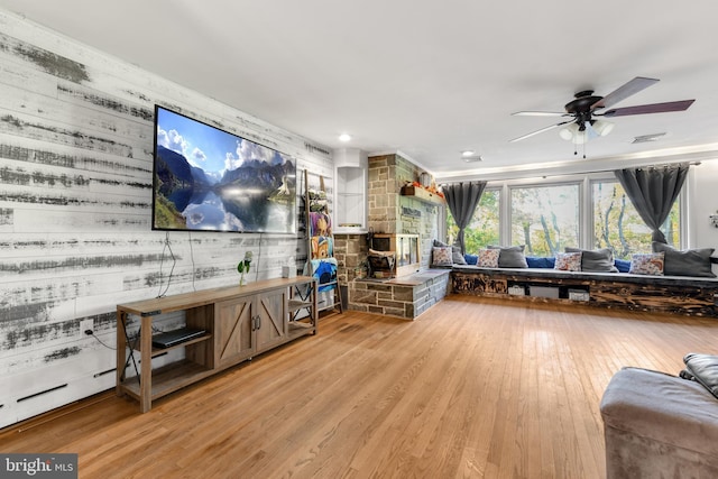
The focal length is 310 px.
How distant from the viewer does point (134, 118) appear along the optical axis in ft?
7.87

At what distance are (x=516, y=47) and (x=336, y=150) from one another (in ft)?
9.72

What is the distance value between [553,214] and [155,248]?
6.55m

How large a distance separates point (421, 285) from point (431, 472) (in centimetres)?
301

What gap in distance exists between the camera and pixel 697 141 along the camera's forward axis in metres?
4.49

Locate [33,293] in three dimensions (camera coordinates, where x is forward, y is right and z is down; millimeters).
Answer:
(1926, -2045, 338)

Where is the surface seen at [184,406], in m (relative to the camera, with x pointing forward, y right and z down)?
(2.06, -1.17, 1.12)

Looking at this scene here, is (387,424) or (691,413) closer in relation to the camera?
(691,413)

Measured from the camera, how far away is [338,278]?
15.3 ft

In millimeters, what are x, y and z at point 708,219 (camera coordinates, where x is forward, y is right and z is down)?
(4836, 5508, -318)

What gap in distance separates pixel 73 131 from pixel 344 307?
3.61 metres

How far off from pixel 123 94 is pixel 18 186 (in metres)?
0.95

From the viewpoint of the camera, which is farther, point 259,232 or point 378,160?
point 378,160

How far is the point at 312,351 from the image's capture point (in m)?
3.01

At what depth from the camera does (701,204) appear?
16.0 ft

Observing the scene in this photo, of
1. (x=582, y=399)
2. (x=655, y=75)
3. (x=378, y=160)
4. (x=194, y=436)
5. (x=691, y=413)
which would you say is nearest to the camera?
(x=691, y=413)

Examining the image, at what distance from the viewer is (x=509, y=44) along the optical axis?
2.12 metres

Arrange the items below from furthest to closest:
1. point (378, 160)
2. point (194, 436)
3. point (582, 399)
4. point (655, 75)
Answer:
1. point (378, 160)
2. point (655, 75)
3. point (582, 399)
4. point (194, 436)

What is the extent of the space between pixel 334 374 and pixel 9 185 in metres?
2.48

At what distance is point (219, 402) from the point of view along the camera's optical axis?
212 centimetres

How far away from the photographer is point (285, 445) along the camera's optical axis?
1680 millimetres

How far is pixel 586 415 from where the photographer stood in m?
1.94

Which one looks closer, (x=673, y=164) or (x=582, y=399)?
(x=582, y=399)
